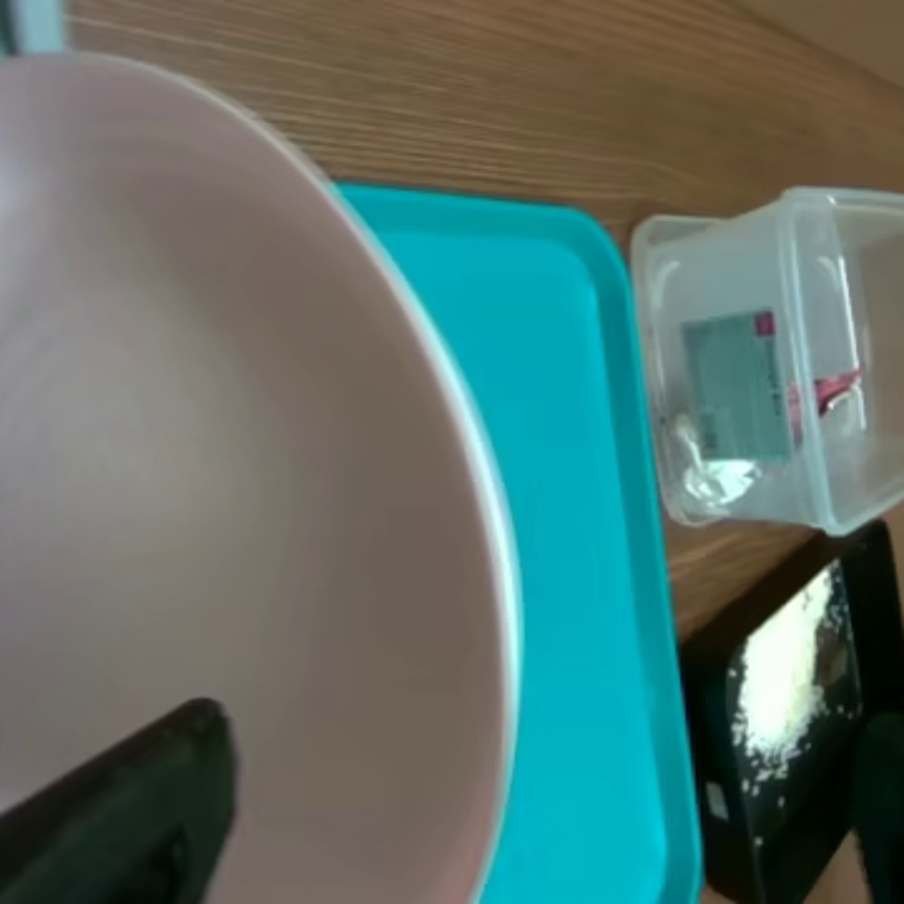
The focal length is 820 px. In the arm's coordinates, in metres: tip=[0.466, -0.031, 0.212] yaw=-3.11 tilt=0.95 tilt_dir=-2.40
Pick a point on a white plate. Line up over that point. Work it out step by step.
White plate: at (134, 490)
Spot straight below the gripper: (257, 672)
Error right in the picture ≈ -0.013 m
Error up in the picture ≈ 0.032 m
Picture right, in the arm's axes = (cos(yaw), sin(yaw)) = (cos(-3.11), sin(-3.11)) = (-1.000, -0.032)
Picture up, in the arm's axes = (-sin(yaw), cos(yaw)) = (0.032, -1.000)
Move = error right * picture right + error up * picture up = -0.013 * (-1.000, -0.032) + 0.032 * (0.032, -1.000) = (0.014, -0.032) m
Goal = tip + move = (0.466, -0.031) + (0.014, -0.032) = (0.480, -0.063) m
Length of the move = sqrt(0.014^2 + (-0.032)^2) = 0.035 m
Lined up before the move (within 0.02 m)? 0.035 >= 0.02, so no
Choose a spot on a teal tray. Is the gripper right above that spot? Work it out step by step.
Teal tray: at (513, 272)
Spot straight below the gripper: (257, 672)
Error right in the picture ≈ 0.202 m
Error up in the picture ≈ 0.156 m
Picture right, in the arm's axes = (cos(yaw), sin(yaw)) = (cos(-3.11), sin(-3.11)) = (-1.000, -0.032)
Picture up, in the arm's axes = (-sin(yaw), cos(yaw)) = (0.032, -1.000)
Move = error right * picture right + error up * picture up = 0.202 * (-1.000, -0.032) + 0.156 * (0.032, -1.000) = (-0.197, -0.162) m
Goal = tip + move = (0.466, -0.031) + (-0.197, -0.162) = (0.269, -0.193) m
Length of the move = sqrt((-0.197)^2 + (-0.162)^2) = 0.255 m
Lined up (within 0.02 m)? 0.255 >= 0.02, so no
